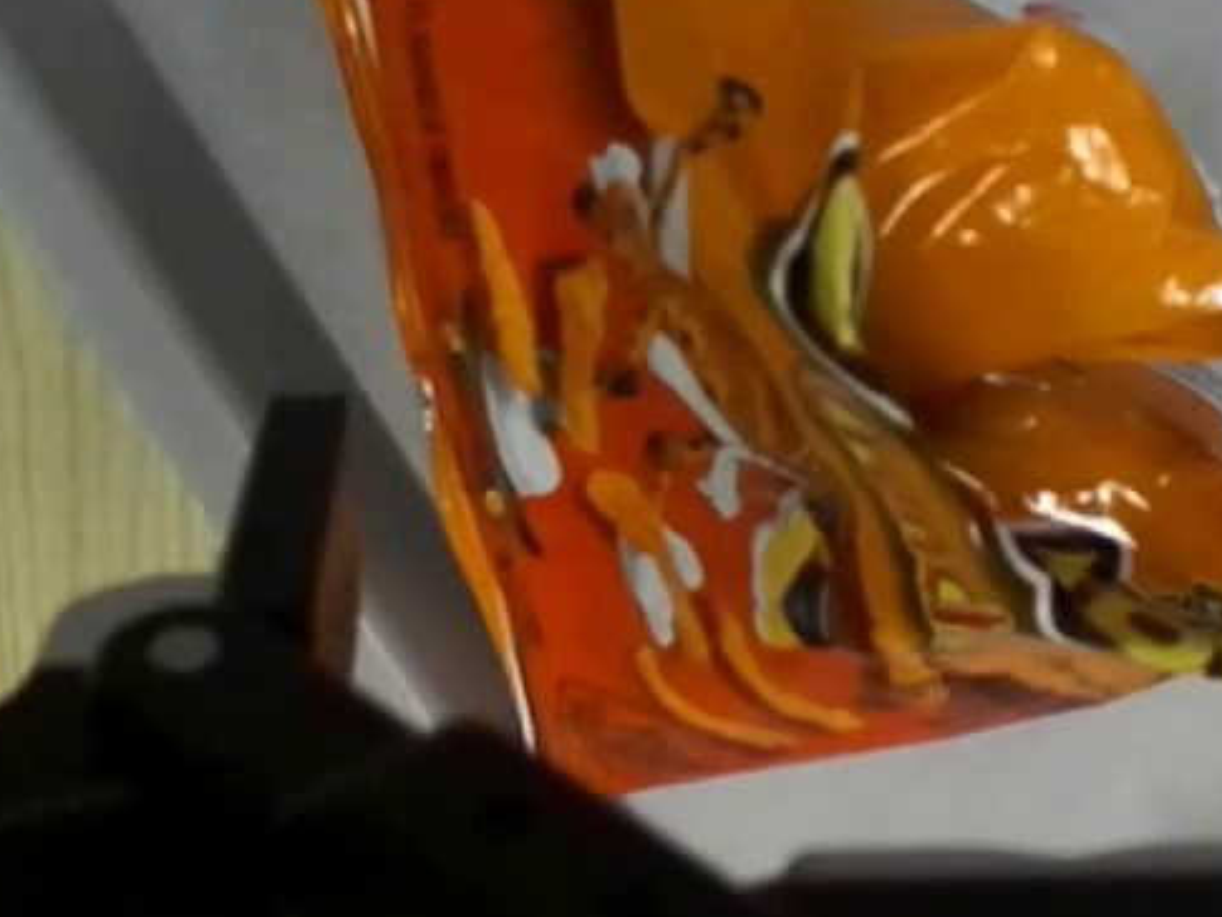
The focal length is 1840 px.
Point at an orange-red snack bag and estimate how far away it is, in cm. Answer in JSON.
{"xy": [739, 371], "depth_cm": 17.4}
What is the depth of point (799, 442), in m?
0.171
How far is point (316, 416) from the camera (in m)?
0.147
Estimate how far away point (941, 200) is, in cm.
16.3
